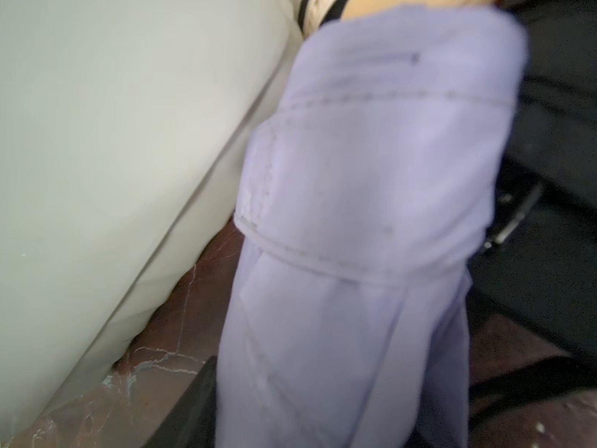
In this picture, how far from the camera is the point at (9, 332)?
A. 3.2 inches
B. 6.3 inches
C. 12.7 inches
D. 1.6 inches
A

I need to know which is nearer the camera, the point at (171, 403) or the point at (230, 419).
A. the point at (230, 419)
B. the point at (171, 403)
A

What distance separates the point at (171, 403) from the point at (9, 332)?
A. 3.8 inches
B. 7.7 inches
A

Let me check the distance from the point at (207, 331) to the point at (94, 40).
A. 2.8 inches
B. 5.0 inches
C. 1.6 inches
B

Can you see whether the point at (207, 331) or the point at (87, 172) is farther from the camera?
A. the point at (207, 331)
B. the point at (87, 172)
A

